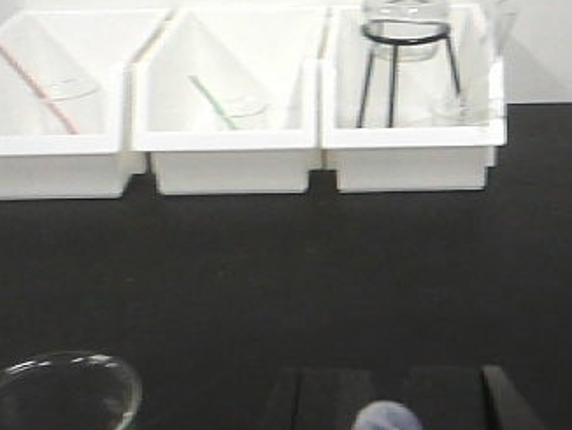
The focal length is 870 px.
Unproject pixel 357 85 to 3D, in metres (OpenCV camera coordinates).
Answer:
(0.067, -0.123, 0.817)

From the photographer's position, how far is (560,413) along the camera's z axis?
1.628 feet

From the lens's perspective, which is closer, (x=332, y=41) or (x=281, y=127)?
(x=332, y=41)

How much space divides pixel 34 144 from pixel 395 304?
336 millimetres

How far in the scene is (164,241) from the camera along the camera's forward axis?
708 millimetres

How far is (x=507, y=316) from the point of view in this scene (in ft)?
1.914

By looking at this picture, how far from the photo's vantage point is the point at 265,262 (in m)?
0.670

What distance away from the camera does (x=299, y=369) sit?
550mm

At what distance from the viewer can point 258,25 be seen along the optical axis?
0.899 metres

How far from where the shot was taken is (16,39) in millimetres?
876

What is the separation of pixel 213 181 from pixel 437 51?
0.230 metres

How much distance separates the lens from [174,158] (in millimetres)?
756

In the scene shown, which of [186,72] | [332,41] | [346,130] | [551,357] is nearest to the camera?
[551,357]

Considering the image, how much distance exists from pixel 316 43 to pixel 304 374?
2.370ft

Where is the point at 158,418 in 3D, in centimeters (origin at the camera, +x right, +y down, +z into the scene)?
(-7.3, 11.9, 52.1)

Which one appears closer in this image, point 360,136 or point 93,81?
point 360,136

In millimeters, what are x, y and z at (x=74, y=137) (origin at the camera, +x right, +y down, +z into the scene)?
(-172, -64, 742)

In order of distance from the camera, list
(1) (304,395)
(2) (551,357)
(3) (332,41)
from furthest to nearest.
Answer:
(3) (332,41) → (2) (551,357) → (1) (304,395)

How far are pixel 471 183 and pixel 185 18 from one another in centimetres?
34.2

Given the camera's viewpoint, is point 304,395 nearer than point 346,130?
Yes

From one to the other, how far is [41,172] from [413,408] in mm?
703

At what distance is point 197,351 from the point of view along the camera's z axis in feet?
1.891

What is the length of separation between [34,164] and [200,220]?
151 mm
